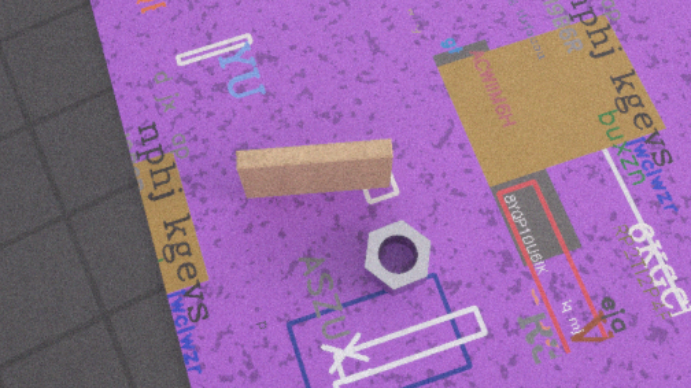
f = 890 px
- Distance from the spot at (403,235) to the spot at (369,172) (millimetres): 30
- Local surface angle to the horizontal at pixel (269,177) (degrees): 90
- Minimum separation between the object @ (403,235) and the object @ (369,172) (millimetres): 19
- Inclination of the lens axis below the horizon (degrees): 72
